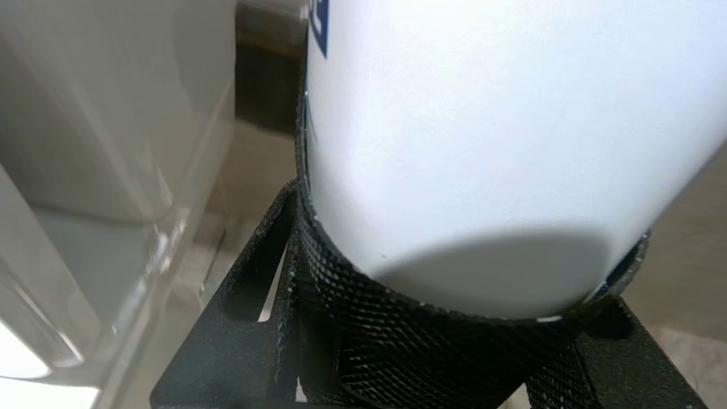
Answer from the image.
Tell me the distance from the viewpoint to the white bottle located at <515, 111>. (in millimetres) 49 millimetres or so.
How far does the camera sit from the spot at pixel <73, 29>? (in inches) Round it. Depth: 6 inches.
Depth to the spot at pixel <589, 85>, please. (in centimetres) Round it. Depth: 5 centimetres.
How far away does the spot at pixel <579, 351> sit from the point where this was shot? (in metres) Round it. About 0.08 metres from the camera.
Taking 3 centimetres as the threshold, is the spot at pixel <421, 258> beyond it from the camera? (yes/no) Yes.
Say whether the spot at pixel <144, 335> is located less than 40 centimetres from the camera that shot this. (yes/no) Yes.
